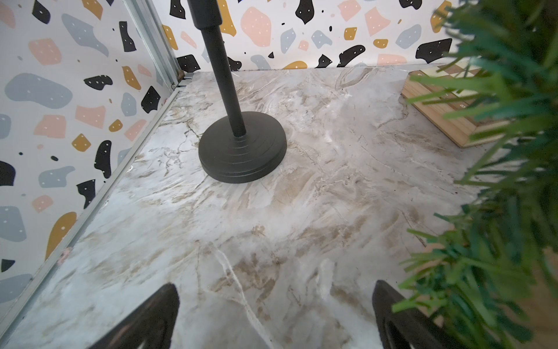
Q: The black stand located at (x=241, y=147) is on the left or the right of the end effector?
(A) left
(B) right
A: (A) left
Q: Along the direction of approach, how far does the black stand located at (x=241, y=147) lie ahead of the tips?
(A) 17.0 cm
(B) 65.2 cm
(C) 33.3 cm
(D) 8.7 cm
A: (A) 17.0 cm
